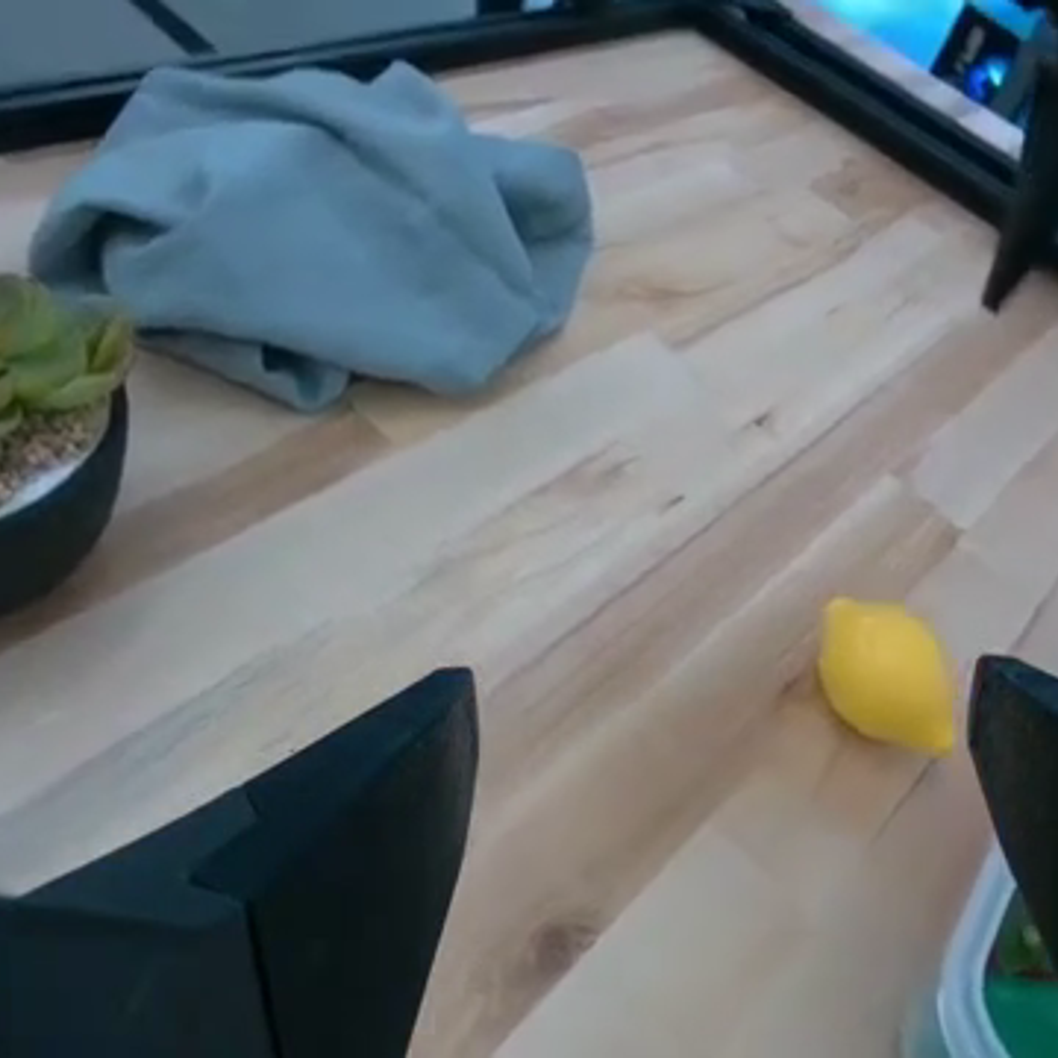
Real-world size check: is the yellow fruit at (889, 686) or the grey cloth at (324, 239) larger?
The grey cloth.

Relative to the grey cloth at (324, 239), where is the yellow fruit at (889, 686) along the camera's left/right, up/down and forward/back axes? Give it in cm.
Right: 20.0 centimeters, then down: 16.0 centimeters, then back: 3.4 centimeters.

